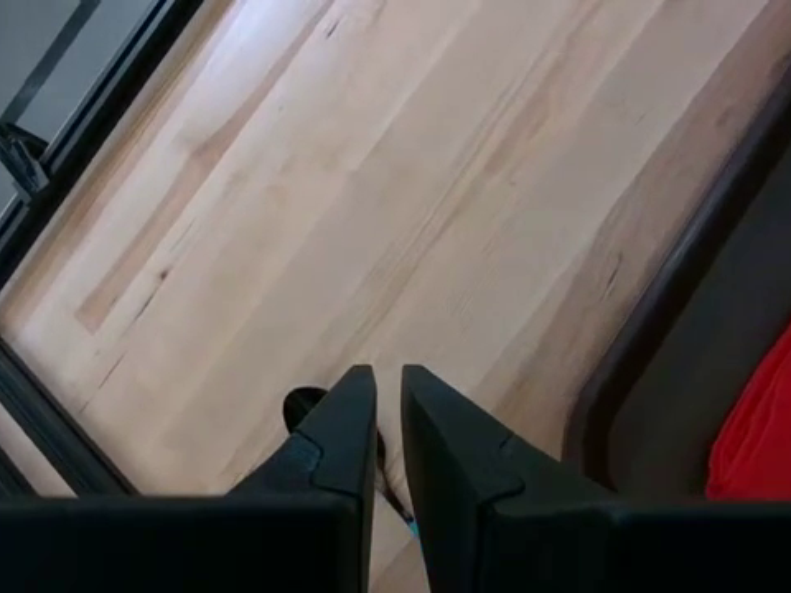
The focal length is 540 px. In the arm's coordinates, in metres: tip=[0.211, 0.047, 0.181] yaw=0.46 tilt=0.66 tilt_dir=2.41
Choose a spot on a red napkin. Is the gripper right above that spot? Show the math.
Red napkin: at (790, 452)
Spot straight below the gripper: (462, 421)
Gap right in the picture ≈ 0.144 m
Gap up in the picture ≈ -0.016 m
Picture right, in the arm's axes = (cos(yaw), sin(yaw)) = (cos(0.46), sin(0.46)) = (0.896, 0.444)
Picture up, in the arm's axes = (-sin(yaw), cos(yaw)) = (-0.444, 0.896)
Move = gap right × picture right + gap up × picture up = 0.144 × (0.896, 0.444) + (-0.016) × (-0.444, 0.896) = (0.136, 0.050) m
New position = tip + move = (0.211, 0.047) + (0.136, 0.050) = (0.347, 0.097) m
Distance to move = √(0.136² + 0.050²) = 0.145 m
Lined up (within 0.02 m)? 0.145 ≥ 0.02, so no
